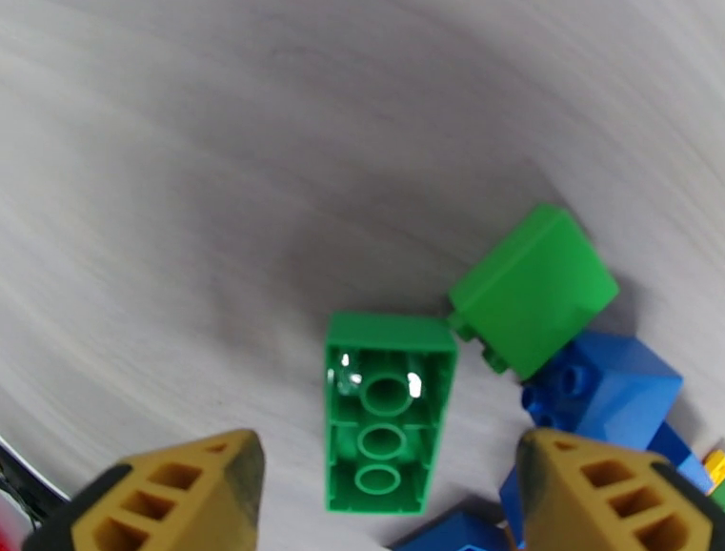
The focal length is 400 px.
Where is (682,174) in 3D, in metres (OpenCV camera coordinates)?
(0.110, -0.034, 0.098)

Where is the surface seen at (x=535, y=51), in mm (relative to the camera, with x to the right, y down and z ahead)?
(48, -62, 90)

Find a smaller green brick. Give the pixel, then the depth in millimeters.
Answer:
(533,290), 95 millimeters

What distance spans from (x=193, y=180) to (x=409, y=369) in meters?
0.077

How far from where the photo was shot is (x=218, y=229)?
10.6cm

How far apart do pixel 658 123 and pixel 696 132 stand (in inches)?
0.86

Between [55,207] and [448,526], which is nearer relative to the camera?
[55,207]

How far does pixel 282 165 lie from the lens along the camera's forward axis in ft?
0.332

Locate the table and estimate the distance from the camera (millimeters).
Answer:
(220, 173), 102 millimeters

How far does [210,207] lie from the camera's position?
0.105m

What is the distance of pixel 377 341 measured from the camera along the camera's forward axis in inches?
3.53

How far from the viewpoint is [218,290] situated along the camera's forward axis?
0.367ft

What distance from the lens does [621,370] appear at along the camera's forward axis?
8.7 centimetres

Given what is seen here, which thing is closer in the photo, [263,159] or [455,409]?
[263,159]

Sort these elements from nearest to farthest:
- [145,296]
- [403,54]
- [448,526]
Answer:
1. [403,54]
2. [145,296]
3. [448,526]

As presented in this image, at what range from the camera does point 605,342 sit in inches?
4.19

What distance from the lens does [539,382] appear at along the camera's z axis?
11.2 centimetres

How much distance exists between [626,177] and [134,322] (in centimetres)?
16.6

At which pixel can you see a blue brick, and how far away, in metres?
(602,388), 0.086 metres

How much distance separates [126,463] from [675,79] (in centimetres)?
19.0
